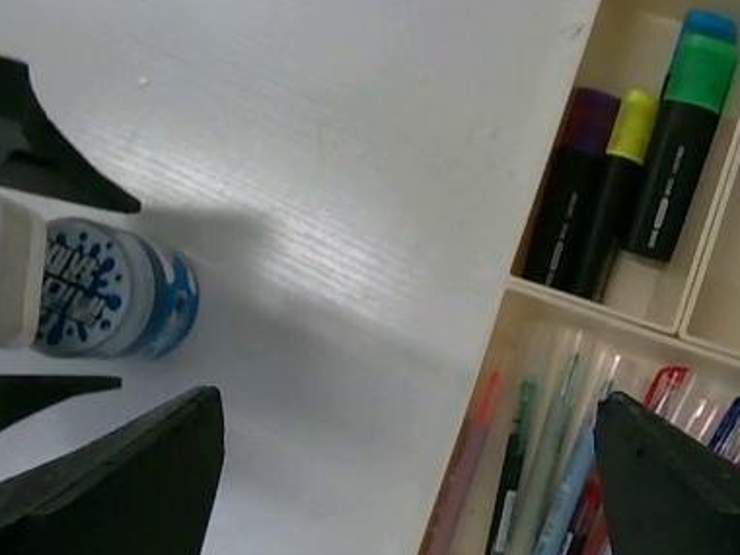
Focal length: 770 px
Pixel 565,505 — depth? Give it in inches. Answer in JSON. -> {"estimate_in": 13.9}
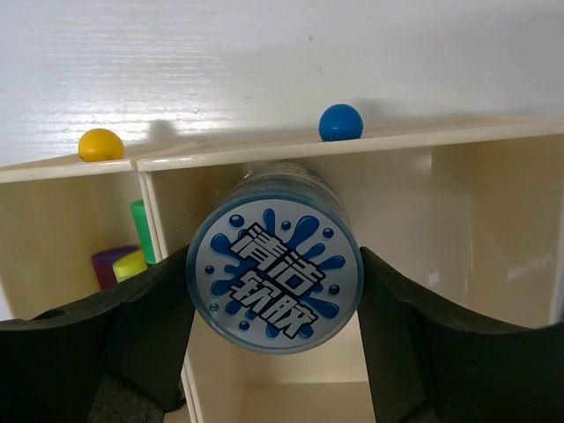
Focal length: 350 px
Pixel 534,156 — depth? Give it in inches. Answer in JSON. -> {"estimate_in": 5.1}
